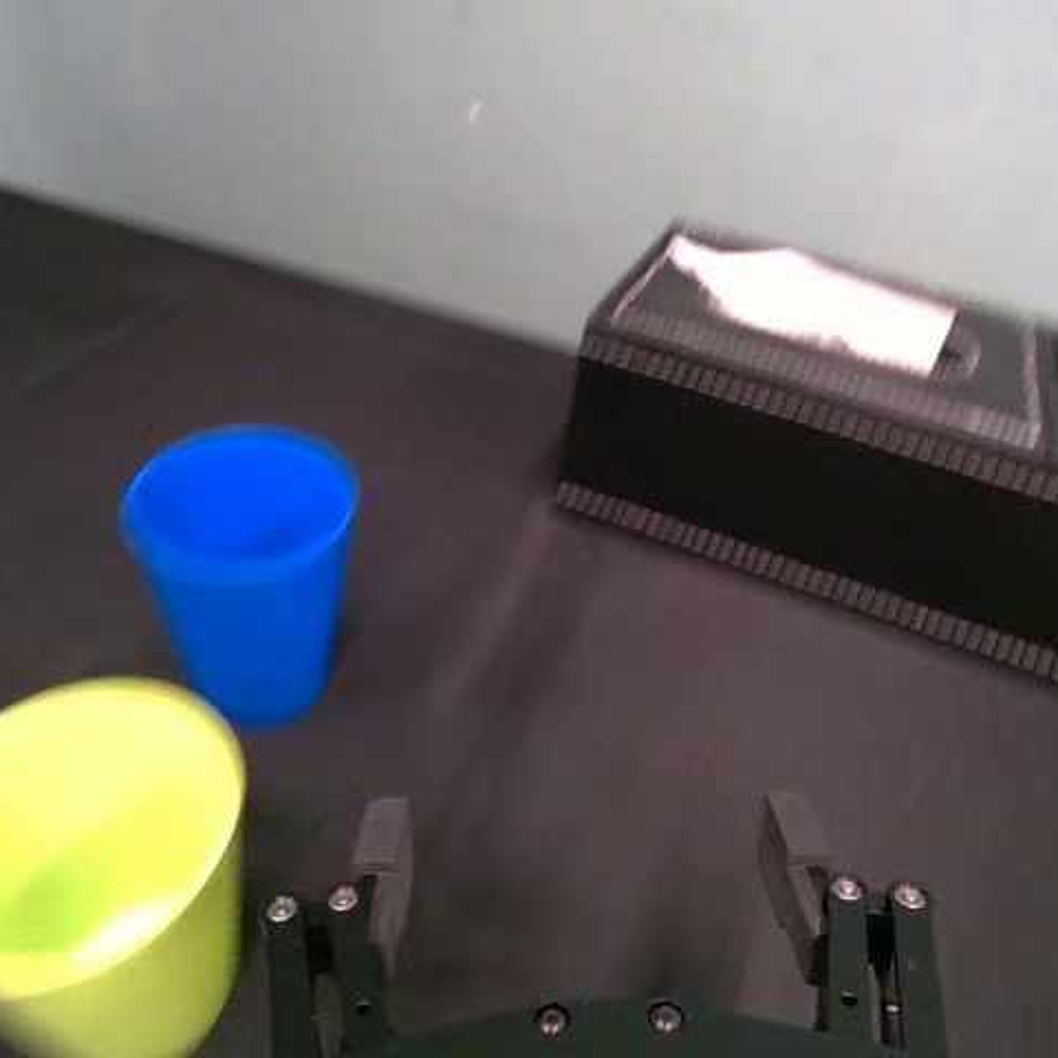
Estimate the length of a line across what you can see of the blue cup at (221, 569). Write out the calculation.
Real span: about 5.8 cm
Edges: (135, 555), (341, 590)
Apparent span = sqrt((341 - 135)^2 + (590 - 555)^2) = 209 px
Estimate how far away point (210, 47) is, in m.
0.765
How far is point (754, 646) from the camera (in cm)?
34.5
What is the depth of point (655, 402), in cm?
33.9
